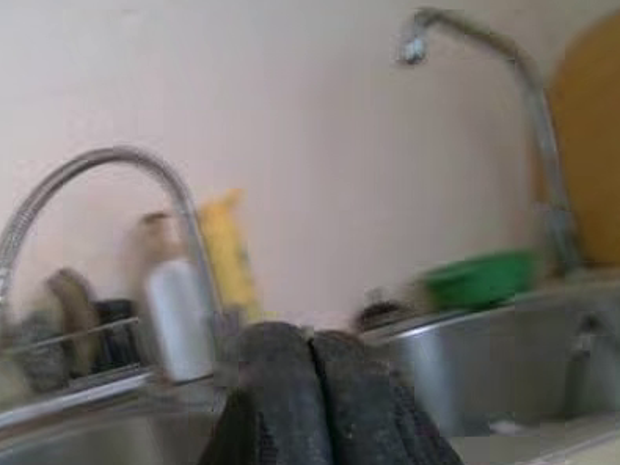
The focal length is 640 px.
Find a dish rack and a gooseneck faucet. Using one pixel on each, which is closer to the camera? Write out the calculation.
Dish rack: at (0, 395), depth ≈ 64.1 cm
Gooseneck faucet: at (562, 230), depth ≈ 74.4 cm
Comparison: 64.1 < 74.4
Closer to the camera: dish rack
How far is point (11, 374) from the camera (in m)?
0.644
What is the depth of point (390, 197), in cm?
79.9
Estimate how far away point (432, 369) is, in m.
0.678
